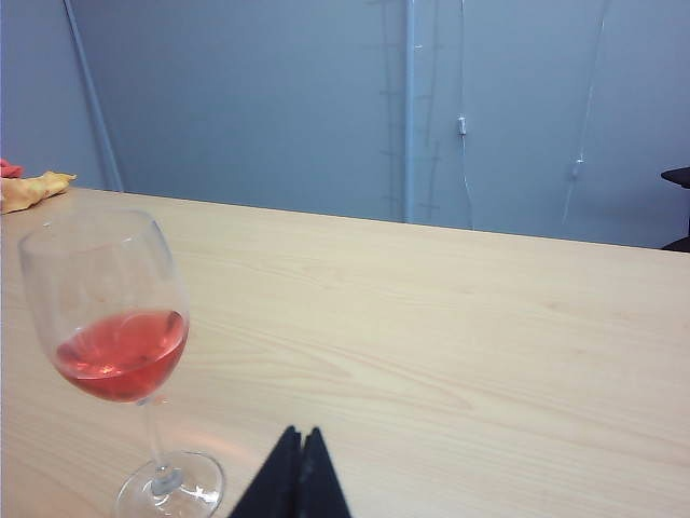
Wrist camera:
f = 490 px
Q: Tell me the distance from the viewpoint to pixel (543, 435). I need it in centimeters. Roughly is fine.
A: 37
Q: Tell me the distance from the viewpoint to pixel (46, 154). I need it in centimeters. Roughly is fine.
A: 222
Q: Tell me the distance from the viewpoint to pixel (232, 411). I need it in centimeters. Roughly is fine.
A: 41
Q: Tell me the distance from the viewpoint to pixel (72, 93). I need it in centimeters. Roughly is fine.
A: 228
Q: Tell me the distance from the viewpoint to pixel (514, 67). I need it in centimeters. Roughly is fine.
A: 165
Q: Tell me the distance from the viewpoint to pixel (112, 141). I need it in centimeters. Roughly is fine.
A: 247
